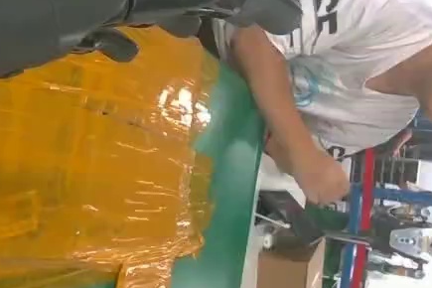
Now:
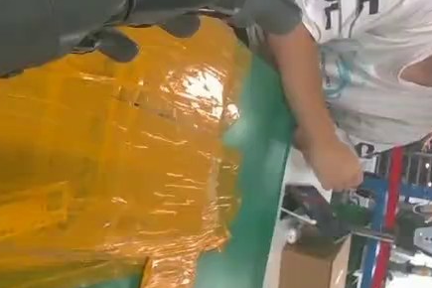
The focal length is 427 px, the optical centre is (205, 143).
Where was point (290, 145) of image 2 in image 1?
[261, 151]
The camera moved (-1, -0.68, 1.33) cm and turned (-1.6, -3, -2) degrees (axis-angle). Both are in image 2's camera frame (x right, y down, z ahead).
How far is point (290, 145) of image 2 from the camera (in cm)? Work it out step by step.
In image 1: (261, 151)
Lens distortion: small
Without the rotation = (261, 151) rotated by (1.6, 3, 2) degrees = (284, 141)
Parallax in x = 284 - 290 = -6 px, too small to triangulate
Depth: about 95.0 cm
